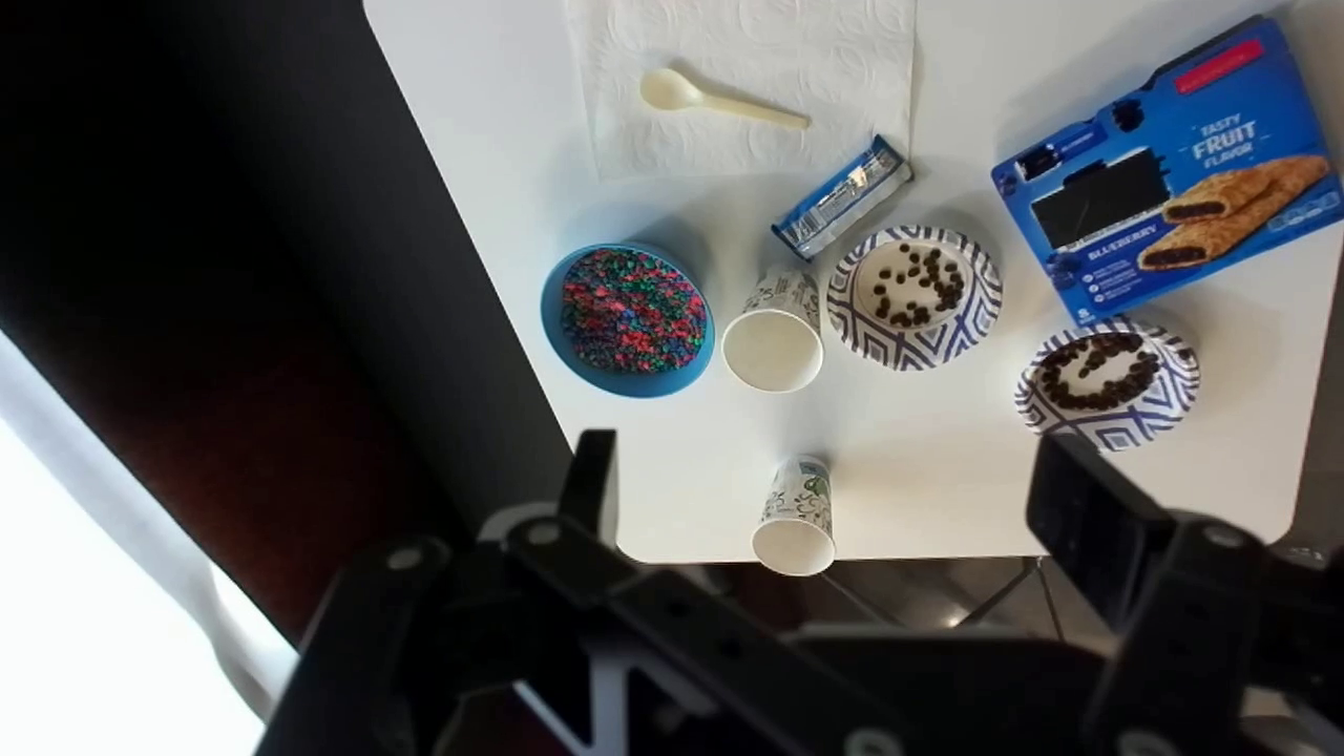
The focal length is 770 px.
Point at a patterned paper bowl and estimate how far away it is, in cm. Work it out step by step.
Pixel: (903, 344)
Endpoints: (841, 339), (986, 253)
Size in pixels = sqrt((986 - 841)**2 + (339 - 253)**2) = 169 px
Physical size ~ 14.7 cm
Depth = focal length * physical size / size in pixels = 770 * 14.7 / 169 = 67.0 cm
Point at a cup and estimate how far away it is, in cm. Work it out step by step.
Pixel: (791, 539)
Endpoints: (793, 457), (793, 575)
Size in pixels = 575 - 457 = 118 px
Physical size ~ 13.0 cm
Depth = focal length * physical size / size in pixels = 770 * 13.0 / 118 = 84.8 cm
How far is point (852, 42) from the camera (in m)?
0.599
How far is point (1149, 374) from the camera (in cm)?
70.8
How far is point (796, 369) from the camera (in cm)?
69.9
